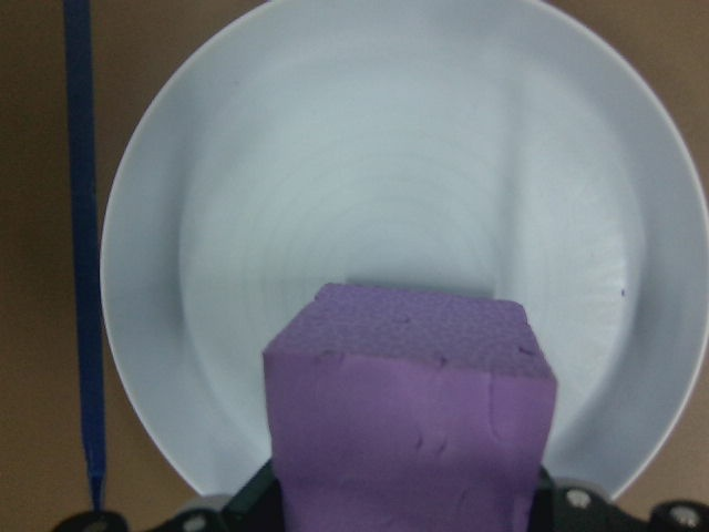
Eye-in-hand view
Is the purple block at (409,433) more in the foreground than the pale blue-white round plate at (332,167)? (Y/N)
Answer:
Y
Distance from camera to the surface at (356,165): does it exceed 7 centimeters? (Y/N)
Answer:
Y
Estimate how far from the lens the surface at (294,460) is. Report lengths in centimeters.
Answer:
12.1 centimeters from the camera.
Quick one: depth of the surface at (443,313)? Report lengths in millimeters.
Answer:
Maybe 148 millimeters.
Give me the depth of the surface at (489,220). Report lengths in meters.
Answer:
Somewhere near 0.165 meters.
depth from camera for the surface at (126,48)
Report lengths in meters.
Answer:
0.174 meters or so.
